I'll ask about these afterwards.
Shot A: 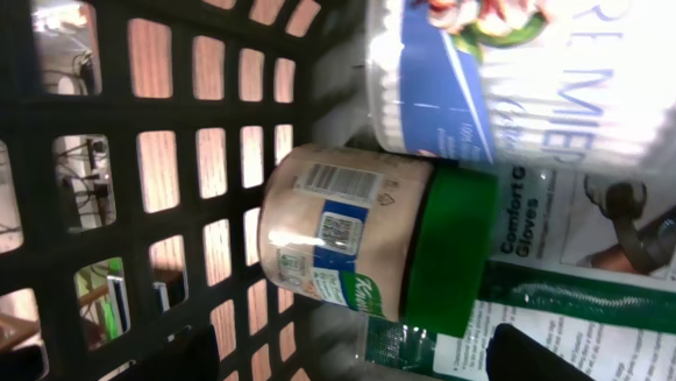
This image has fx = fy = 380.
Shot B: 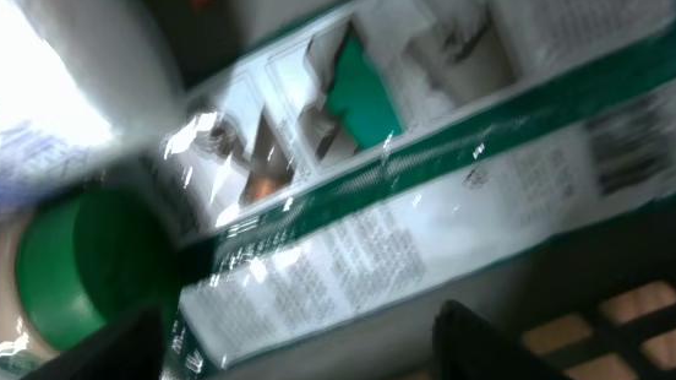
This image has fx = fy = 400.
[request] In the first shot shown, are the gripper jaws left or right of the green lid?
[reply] Left
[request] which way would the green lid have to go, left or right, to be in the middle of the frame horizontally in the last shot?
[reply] Right
